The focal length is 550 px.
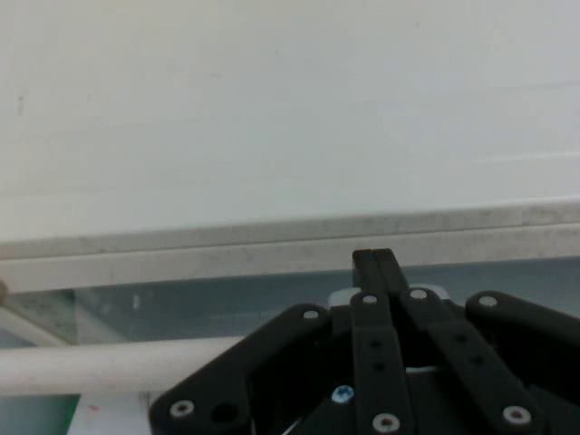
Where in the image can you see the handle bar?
(109,367)

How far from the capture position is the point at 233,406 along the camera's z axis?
0.353 ft

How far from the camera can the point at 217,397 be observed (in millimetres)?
109

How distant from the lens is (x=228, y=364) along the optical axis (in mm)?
120
